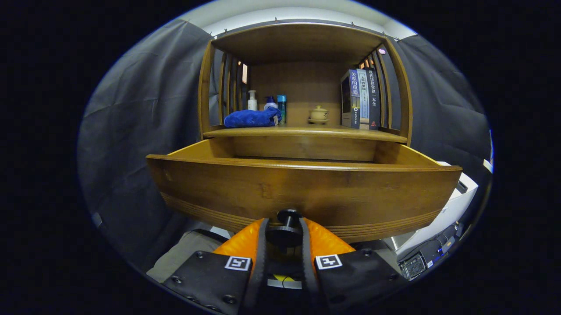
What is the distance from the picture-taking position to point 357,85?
0.41 m

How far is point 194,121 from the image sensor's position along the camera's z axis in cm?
99.5

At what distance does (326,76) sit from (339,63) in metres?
0.13

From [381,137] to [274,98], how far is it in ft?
2.00

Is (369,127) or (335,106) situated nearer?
(369,127)

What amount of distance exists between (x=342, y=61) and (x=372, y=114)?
17.04 inches

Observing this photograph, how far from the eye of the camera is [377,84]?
1.267ft

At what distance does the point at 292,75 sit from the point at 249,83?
25.5 cm

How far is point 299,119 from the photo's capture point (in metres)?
0.73

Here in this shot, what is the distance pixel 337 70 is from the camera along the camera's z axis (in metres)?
0.57

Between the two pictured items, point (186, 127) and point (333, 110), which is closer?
point (333, 110)

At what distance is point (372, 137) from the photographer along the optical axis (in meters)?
0.32

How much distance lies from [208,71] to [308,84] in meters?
0.50

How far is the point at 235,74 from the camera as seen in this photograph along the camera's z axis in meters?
0.56

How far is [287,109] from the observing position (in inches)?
28.59

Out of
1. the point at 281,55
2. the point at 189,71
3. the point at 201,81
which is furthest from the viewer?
the point at 189,71

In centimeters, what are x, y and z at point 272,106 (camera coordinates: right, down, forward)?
(-6.1, -33.9, 68.6)

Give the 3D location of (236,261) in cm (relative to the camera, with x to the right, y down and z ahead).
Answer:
(-2.9, 6.8, 6.3)

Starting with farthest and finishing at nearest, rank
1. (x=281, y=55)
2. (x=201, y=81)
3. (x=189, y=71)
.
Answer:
(x=189, y=71) → (x=281, y=55) → (x=201, y=81)

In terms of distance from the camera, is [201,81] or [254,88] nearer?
[201,81]

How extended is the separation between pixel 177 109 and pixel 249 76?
0.65 m

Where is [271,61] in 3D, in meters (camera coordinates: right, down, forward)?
(-0.078, -0.670, 0.624)

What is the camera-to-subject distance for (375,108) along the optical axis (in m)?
0.43
